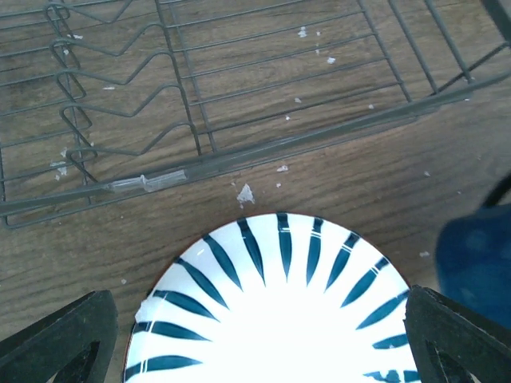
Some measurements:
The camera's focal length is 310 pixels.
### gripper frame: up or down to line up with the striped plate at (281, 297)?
Move down.

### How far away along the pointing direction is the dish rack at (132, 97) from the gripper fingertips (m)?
0.235 meters or so.

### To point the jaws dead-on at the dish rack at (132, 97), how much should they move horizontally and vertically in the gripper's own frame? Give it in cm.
Shift 12.1 centimeters to the left and 3.0 centimeters up.

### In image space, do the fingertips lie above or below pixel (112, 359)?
The fingertips appear above pixel (112, 359) in the frame.

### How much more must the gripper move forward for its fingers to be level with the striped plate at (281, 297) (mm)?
Something like 97 millimeters.

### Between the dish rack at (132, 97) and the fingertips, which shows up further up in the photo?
The dish rack at (132, 97) is further up in the photo.

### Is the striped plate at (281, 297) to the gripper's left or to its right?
The striped plate at (281, 297)? right.

